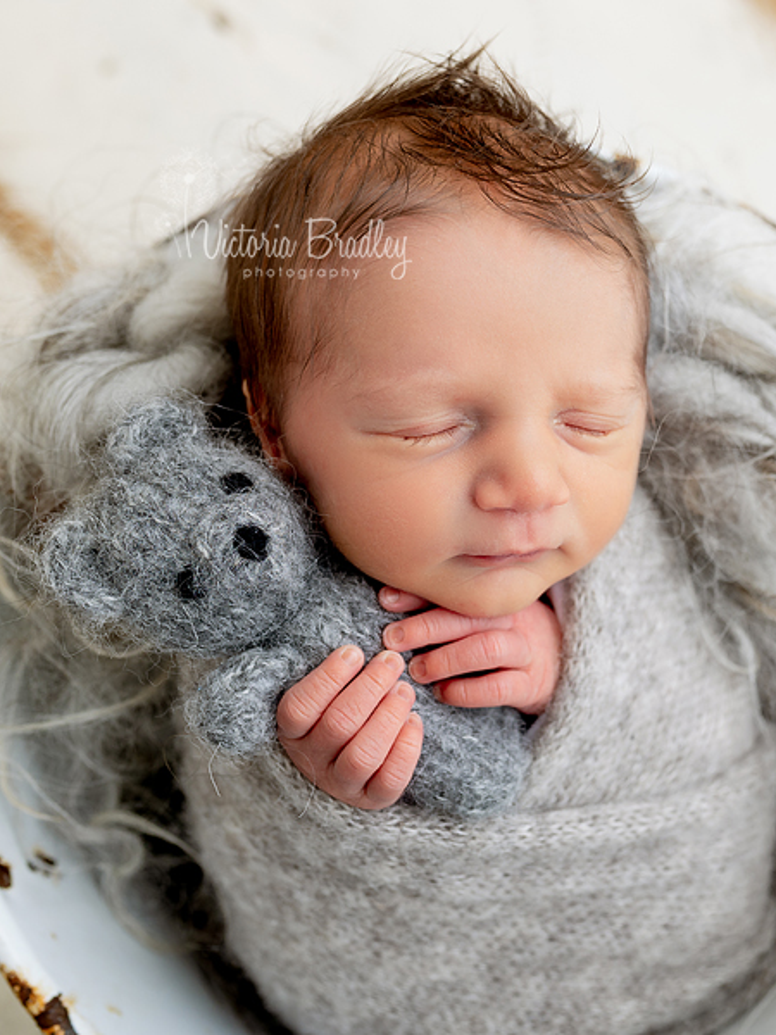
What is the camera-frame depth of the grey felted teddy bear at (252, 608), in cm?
44.0
